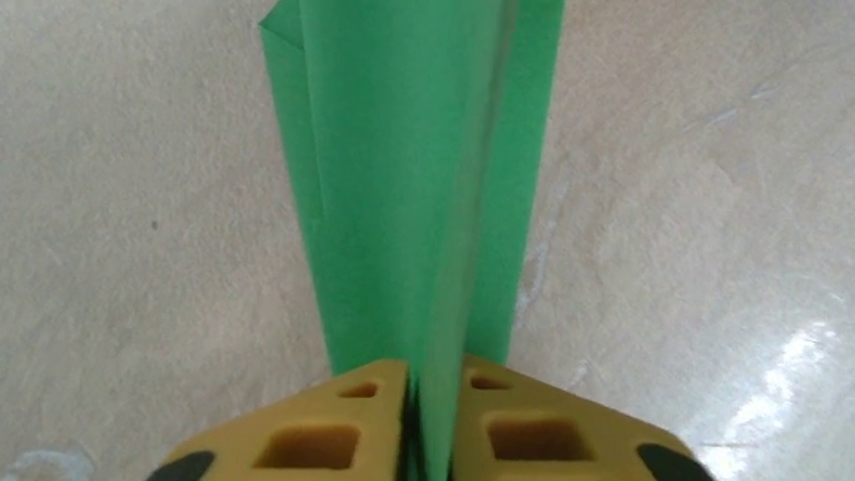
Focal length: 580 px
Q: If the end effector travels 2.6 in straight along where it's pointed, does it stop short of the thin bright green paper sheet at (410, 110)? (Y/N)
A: N
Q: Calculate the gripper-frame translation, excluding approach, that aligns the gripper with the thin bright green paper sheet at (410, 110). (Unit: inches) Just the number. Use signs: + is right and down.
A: [-0.1, -1.4]
